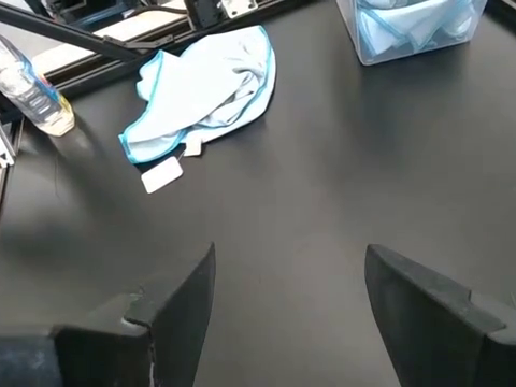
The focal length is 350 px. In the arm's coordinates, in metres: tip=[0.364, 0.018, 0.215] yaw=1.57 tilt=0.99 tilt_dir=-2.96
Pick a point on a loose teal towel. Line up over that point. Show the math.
Loose teal towel: pixel (205, 91)
Spot straight below the gripper: (346, 364)
Error right in the picture ≈ -0.133 m
Error up in the picture ≈ 0.327 m
Picture right, in the arm's axes = (cos(yaw), sin(yaw)) = (cos(1.57), sin(1.57)) = (0.001, 1.000)
Picture up, in the arm's axes = (-sin(yaw), cos(yaw)) = (-1.000, 0.001)
Move = error right × picture right + error up × picture up = -0.133 × (0.001, 1.000) + 0.327 × (-1.000, 0.001) = (-0.327, -0.133) m
New position = tip + move = (0.364, 0.018) + (-0.327, -0.133) = (0.037, -0.115) m
Length of the move = √((-0.327)² + (-0.133)²) = 0.353 m
Lined up to begin with (within 0.02 m)? 0.353 ≥ 0.02, so no
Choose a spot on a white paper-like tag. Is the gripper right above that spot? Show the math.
White paper-like tag: pixel (161, 176)
Spot straight below the gripper: (346, 364)
Error right in the picture ≈ -0.198 m
Error up in the picture ≈ 0.223 m
Picture right, in the arm's axes = (cos(yaw), sin(yaw)) = (cos(1.57), sin(1.57)) = (0.001, 1.000)
Picture up, in the arm's axes = (-sin(yaw), cos(yaw)) = (-1.000, 0.001)
Move = error right × picture right + error up × picture up = -0.198 × (0.001, 1.000) + 0.223 × (-1.000, 0.001) = (-0.223, -0.198) m
New position = tip + move = (0.364, 0.018) + (-0.223, -0.198) = (0.141, -0.180) m
Length of the move = √((-0.223)² + (-0.198)²) = 0.298 m
Lined up (within 0.02 m)? 0.298 ≥ 0.02, so no
